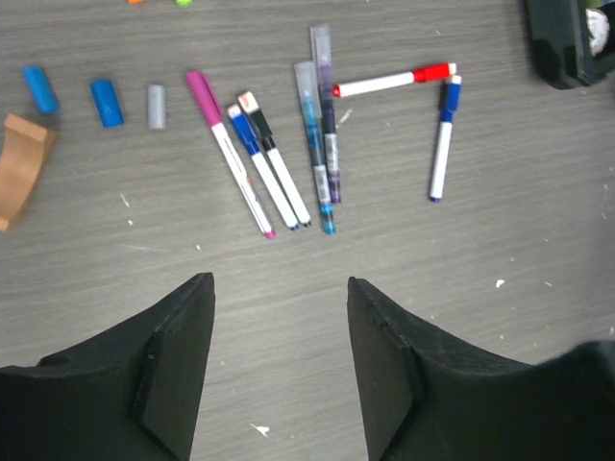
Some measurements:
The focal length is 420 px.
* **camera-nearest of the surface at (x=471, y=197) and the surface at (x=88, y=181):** surface at (x=88, y=181)
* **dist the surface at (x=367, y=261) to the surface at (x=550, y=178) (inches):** 8.3
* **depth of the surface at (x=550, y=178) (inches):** 16.9
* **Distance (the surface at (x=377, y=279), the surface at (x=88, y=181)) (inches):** 10.2
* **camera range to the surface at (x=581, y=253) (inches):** 18.3
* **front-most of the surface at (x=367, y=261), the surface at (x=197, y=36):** surface at (x=197, y=36)
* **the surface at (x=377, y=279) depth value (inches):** 15.4
